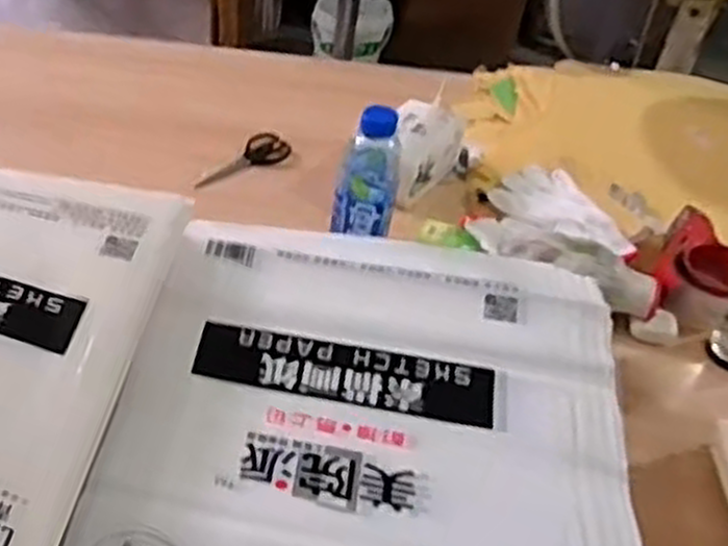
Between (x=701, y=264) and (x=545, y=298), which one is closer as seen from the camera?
(x=545, y=298)

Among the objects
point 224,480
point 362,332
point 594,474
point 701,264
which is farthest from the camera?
point 701,264

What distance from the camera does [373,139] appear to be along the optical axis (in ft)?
3.117

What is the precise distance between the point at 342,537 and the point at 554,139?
0.770m

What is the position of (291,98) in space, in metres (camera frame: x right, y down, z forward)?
(-0.112, -0.250, 1.258)

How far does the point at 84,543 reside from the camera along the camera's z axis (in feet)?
2.002

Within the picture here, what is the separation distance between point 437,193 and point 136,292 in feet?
1.791

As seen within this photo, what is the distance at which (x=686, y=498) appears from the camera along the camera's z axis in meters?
0.879

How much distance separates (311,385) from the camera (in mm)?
787

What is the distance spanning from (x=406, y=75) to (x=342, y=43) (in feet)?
3.353

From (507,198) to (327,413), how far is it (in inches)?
19.34

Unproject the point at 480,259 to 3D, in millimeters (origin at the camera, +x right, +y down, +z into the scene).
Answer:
(124, -11, 997)

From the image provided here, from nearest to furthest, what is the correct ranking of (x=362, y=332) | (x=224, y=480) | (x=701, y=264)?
(x=224, y=480) < (x=362, y=332) < (x=701, y=264)

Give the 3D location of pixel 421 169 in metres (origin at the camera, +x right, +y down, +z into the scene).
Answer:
(0.065, -0.129, 1.144)

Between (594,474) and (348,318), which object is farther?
(348,318)

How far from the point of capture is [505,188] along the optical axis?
3.796 ft

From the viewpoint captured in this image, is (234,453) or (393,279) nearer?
(234,453)

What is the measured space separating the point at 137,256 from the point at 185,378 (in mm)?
126

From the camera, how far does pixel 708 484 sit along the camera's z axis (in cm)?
88.1

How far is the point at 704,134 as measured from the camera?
136.9 centimetres

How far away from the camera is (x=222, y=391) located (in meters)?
0.760

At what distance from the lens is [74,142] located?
3.701 ft

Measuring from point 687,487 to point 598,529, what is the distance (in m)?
0.214
